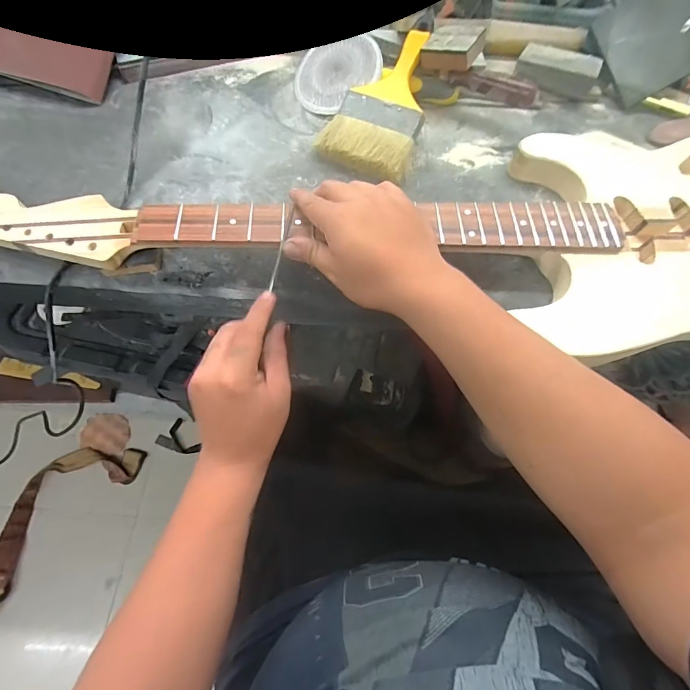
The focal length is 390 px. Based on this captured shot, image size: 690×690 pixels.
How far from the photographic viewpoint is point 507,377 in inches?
11.09

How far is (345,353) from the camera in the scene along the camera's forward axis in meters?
0.771

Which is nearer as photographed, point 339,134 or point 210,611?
point 210,611

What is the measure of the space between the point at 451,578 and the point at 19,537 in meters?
1.085

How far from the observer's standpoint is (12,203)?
0.389 meters

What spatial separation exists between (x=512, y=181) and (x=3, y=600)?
132.2cm

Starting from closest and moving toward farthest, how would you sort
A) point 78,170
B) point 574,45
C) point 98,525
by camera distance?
point 78,170 → point 574,45 → point 98,525

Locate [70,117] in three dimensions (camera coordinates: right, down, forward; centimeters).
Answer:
(-34.1, -28.2, 48.1)

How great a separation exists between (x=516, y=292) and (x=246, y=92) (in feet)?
1.418

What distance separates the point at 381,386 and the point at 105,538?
0.809m

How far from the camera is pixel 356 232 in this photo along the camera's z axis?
30.2 cm

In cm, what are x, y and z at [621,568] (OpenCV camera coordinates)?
(18.3, 14.8, 25.5)

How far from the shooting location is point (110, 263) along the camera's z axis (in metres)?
0.365

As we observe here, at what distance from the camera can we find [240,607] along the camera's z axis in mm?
415

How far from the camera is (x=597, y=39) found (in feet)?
1.702

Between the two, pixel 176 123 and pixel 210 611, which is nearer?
pixel 210 611

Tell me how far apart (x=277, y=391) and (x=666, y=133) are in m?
0.587

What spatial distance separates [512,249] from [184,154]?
38.6 centimetres

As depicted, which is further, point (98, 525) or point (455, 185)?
point (98, 525)

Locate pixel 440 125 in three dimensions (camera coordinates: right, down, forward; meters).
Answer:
(0.125, -0.286, 0.503)

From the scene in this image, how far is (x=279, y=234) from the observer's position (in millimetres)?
366

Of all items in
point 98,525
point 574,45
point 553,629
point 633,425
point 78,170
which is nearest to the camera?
point 633,425

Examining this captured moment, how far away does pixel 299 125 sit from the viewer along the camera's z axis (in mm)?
491
